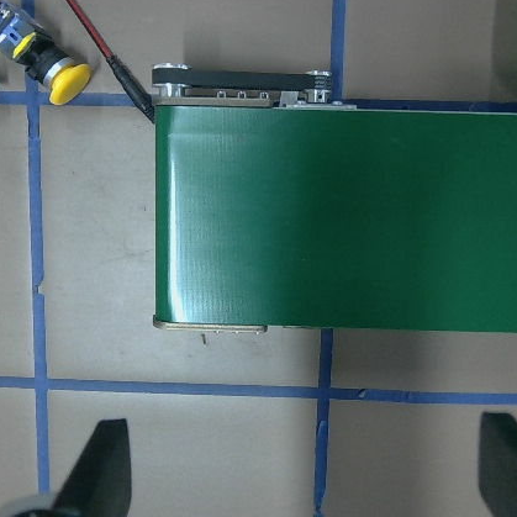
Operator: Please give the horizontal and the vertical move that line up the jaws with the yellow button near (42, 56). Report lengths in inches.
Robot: 6.6 inches to the left / 5.9 inches up.
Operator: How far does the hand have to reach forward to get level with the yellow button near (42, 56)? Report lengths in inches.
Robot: 10.7 inches.
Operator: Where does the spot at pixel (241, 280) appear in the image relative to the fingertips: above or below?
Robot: Above.
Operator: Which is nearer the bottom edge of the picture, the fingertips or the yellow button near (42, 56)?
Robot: The fingertips.
